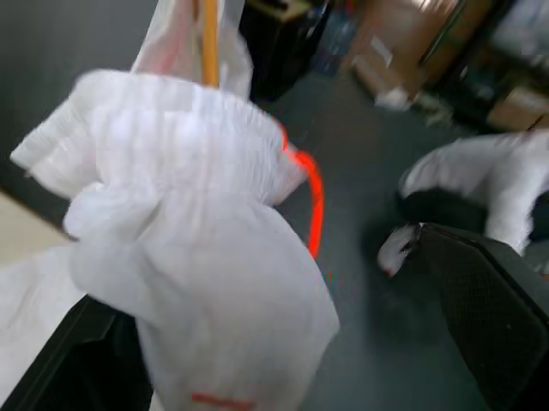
[request] Check the photo: how much farther is the surface at (x=265, y=160) than the surface at (x=152, y=312) (centimeters)? Answer in a sentence.
[reply] The surface at (x=265, y=160) is farther by 3.3 centimeters.
[request] Compute the norm of the vector from the surface at (x=265, y=160) to the surface at (x=298, y=360). Report lengths in centimeters. Tell me briefly.
[reply] 5.3 centimeters
[request] Estimate the real-world distance between the surface at (x=282, y=302) and the surface at (x=152, y=312). Report lengths in centimeters. Tell me briefly.
[reply] Straight line: 2.6 centimeters.
[request] Estimate the distance from the camera to the surface at (x=254, y=256). Report lengths in centimeters. Tell me briefly.
[reply] Approximately 7.4 centimeters.
[request] In this picture, how far from the camera is the surface at (x=294, y=337) (centimeters)? Answer in a sentence.
[reply] The depth is 7.2 centimeters.
